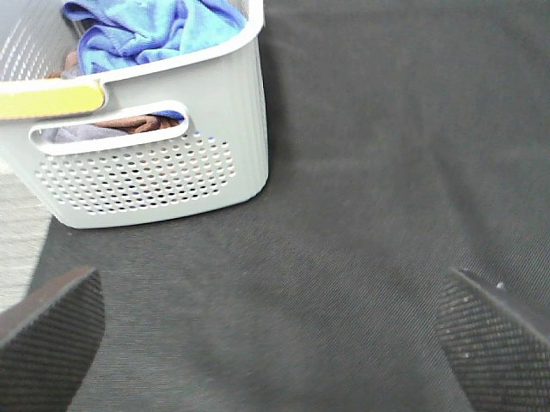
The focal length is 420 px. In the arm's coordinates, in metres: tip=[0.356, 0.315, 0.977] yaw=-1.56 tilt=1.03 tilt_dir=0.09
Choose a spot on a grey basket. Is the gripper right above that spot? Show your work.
Grey basket: at (171, 171)
Where the gripper would land: below the picture
Gap right in the picture: about -0.110 m
Gap up in the picture: about 0.196 m
Picture right, in the arm's axes = (cos(yaw), sin(yaw)) = (cos(-1.56), sin(-1.56)) = (0.011, -1.000)
Picture up, in the arm's axes = (-sin(yaw), cos(yaw)) = (1.000, 0.011)
Move = gap right * picture right + gap up * picture up = -0.110 * (0.011, -1.000) + 0.196 * (1.000, 0.011) = (0.195, 0.112) m
Goal = tip + move = (0.356, 0.315) + (0.195, 0.112) = (0.551, 0.427) m
Length of the move = sqrt(0.195^2 + 0.112^2) = 0.225 m
Lined up (within 0.02 m)? 0.225 >= 0.02, so no
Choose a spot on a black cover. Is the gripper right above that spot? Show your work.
Black cover: at (369, 171)
Where the gripper would land: below the picture
Gap right in the picture: about 0.081 m
Gap up in the picture: about 0.251 m
Picture right, in the arm's axes = (cos(yaw), sin(yaw)) = (cos(-1.56), sin(-1.56)) = (0.011, -1.000)
Picture up, in the arm's axes = (-sin(yaw), cos(yaw)) = (1.000, 0.011)
Move = gap right * picture right + gap up * picture up = 0.081 * (0.011, -1.000) + 0.251 * (1.000, 0.011) = (0.252, -0.078) m
Goal = tip + move = (0.356, 0.315) + (0.252, -0.078) = (0.608, 0.237) m
Length of the move = sqrt(0.252^2 + (-0.078)^2) = 0.264 m
Lined up (within 0.02 m)? 0.264 >= 0.02, so no
